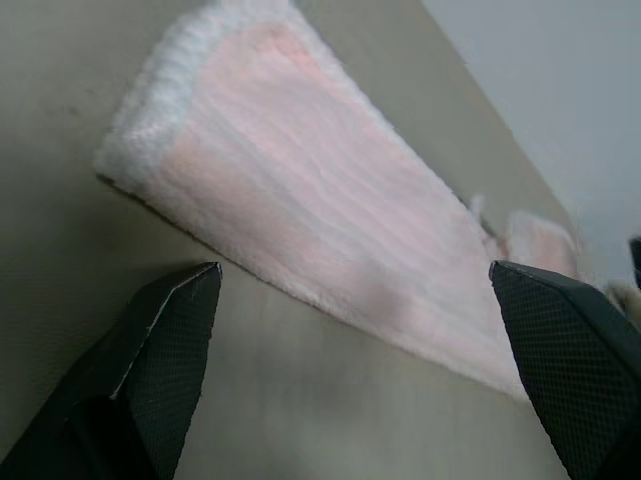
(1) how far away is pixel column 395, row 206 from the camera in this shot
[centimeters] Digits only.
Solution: 19
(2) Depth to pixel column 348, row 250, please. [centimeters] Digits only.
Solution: 14
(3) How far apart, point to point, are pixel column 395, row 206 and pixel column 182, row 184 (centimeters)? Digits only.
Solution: 12
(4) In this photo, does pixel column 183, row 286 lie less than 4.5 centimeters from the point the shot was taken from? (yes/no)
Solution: no
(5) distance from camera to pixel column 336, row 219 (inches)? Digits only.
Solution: 6
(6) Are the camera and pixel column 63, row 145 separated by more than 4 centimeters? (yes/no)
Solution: yes
